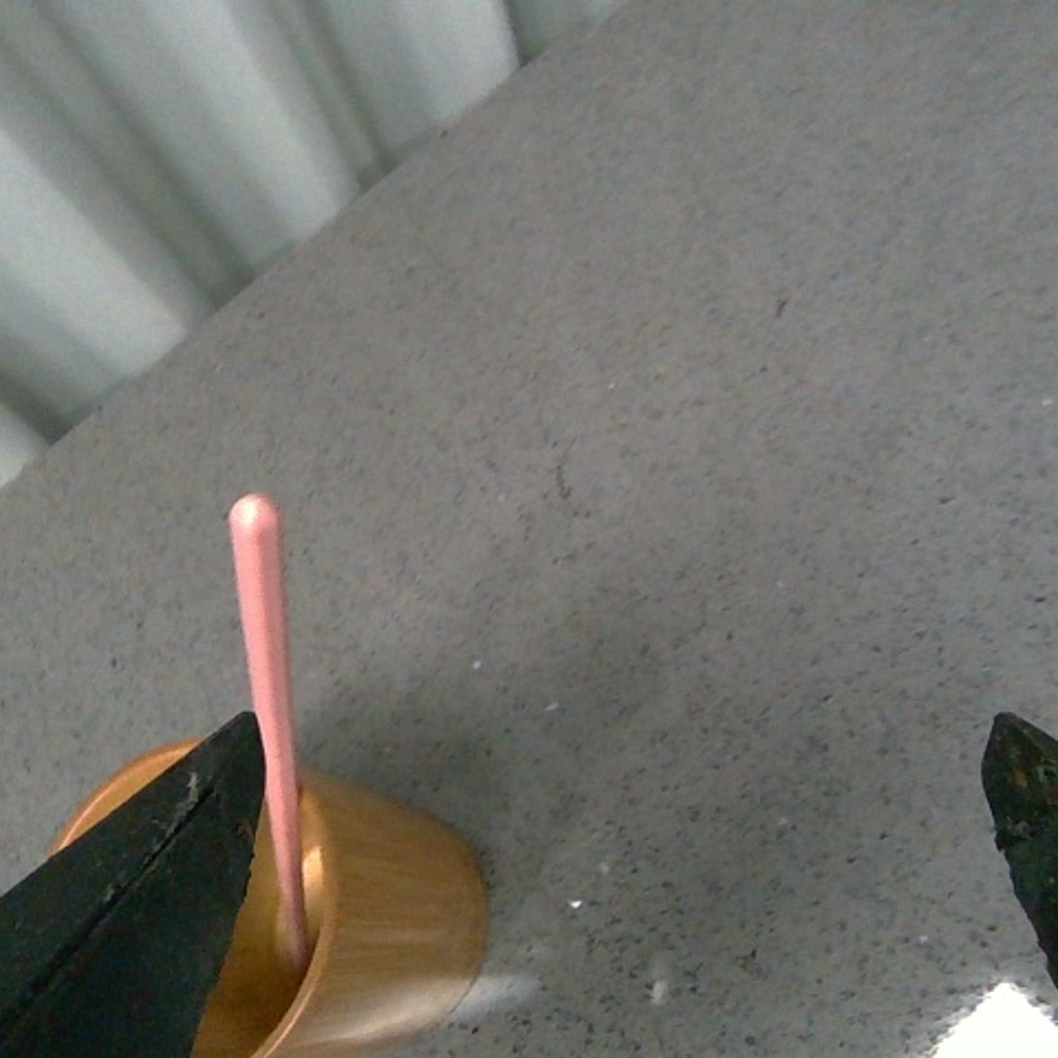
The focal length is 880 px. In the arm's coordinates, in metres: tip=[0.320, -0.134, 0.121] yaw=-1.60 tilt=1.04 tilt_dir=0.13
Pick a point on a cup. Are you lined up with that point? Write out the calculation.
Cup: at (338, 1008)
Where the gripper would land if lowered vertically: (729, 918)
Gap right in the picture ≈ -0.087 m
Gap up in the picture ≈ -0.029 m
Picture right, in the arm's axes = (cos(yaw), sin(yaw)) = (cos(-1.60), sin(-1.60)) = (-0.029, -1.000)
Picture up, in the arm's axes = (-sin(yaw), cos(yaw)) = (1.000, -0.029)
Move = gap right * picture right + gap up * picture up = -0.087 * (-0.029, -1.000) + (-0.029) * (1.000, -0.029) = (-0.026, 0.088) m
Target = tip + move = (0.320, -0.134) + (-0.026, 0.088) = (0.294, -0.046) m
Length of the move = sqrt((-0.026)^2 + 0.088^2) = 0.092 m
Lined up (within 0.02 m)? 0.092 >= 0.02, so no
